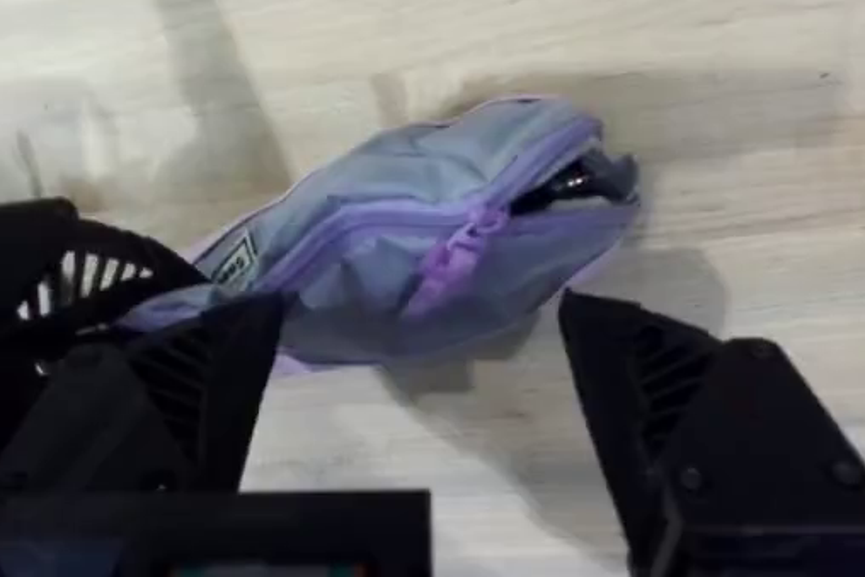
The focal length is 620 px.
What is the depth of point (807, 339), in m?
0.27
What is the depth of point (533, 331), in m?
0.29
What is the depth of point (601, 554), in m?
0.30
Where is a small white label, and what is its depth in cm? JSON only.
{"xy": [240, 261], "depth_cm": 25.3}
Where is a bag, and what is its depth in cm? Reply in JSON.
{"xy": [418, 244], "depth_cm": 21.7}
